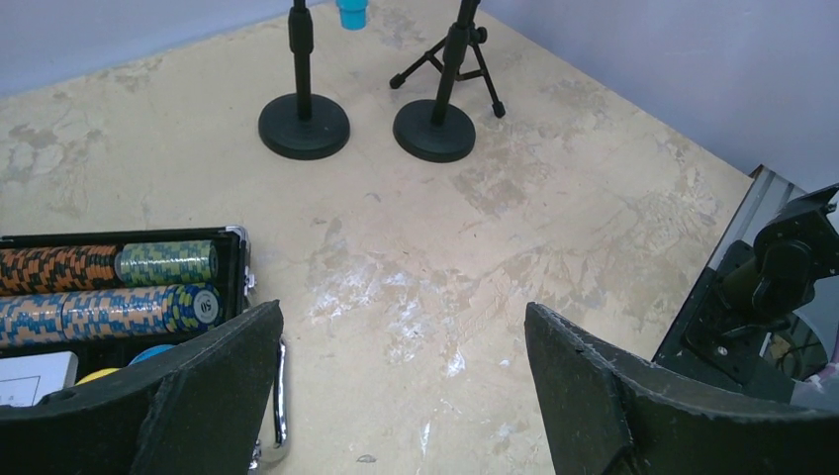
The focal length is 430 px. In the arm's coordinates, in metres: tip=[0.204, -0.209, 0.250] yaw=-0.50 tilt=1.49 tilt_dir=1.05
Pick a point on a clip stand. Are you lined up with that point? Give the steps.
Clip stand: at (304, 123)
Going straight down, the gripper lands at: (366, 452)
Offset right in the picture ≈ -0.105 m
Offset up in the picture ≈ 0.354 m
Picture right, in the arm's axes = (cos(yaw), sin(yaw)) = (cos(-0.50), sin(-0.50)) = (0.878, -0.479)
Picture up, in the arm's axes = (-sin(yaw), cos(yaw)) = (0.479, 0.878)
Move = offset right · picture right + offset up · picture up = -0.105 · (0.878, -0.479) + 0.354 · (0.479, 0.878) = (0.077, 0.361) m
Target = tip + move = (0.204, -0.209) + (0.077, 0.361) = (0.281, 0.152) m
Length of the move = √(0.077² + 0.361²) = 0.369 m
Lined up (within 0.02 m)? 0.369 ≥ 0.02, so no
